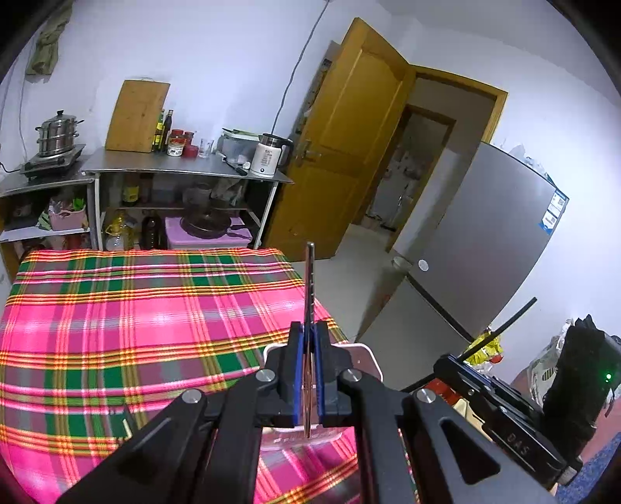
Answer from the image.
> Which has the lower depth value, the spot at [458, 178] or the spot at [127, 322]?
spot at [127, 322]
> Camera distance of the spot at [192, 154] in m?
1.18
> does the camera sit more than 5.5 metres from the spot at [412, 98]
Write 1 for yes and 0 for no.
0
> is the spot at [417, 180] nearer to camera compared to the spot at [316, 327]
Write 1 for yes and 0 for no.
0
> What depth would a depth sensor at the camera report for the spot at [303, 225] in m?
1.79
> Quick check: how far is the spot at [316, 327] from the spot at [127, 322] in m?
0.38
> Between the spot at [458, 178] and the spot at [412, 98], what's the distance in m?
1.33
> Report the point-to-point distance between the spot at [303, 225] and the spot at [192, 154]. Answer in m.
0.96
